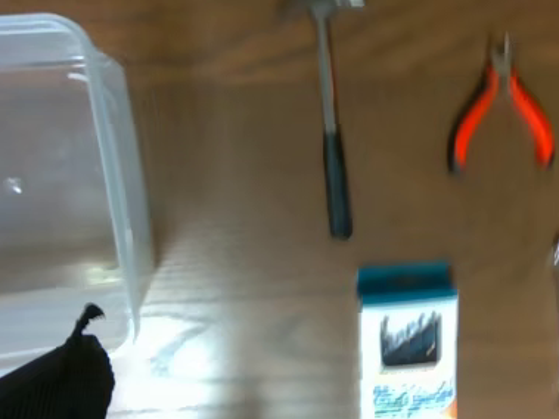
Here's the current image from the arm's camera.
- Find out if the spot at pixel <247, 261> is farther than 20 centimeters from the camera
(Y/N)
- Y
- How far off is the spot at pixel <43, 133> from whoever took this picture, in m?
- 0.351 meters
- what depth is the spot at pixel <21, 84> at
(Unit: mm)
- 345 millimeters
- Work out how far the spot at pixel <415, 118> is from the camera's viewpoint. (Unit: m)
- 0.353 meters
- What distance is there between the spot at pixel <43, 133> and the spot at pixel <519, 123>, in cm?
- 35.2 centimeters
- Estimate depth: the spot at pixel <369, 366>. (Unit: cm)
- 36.7 centimeters
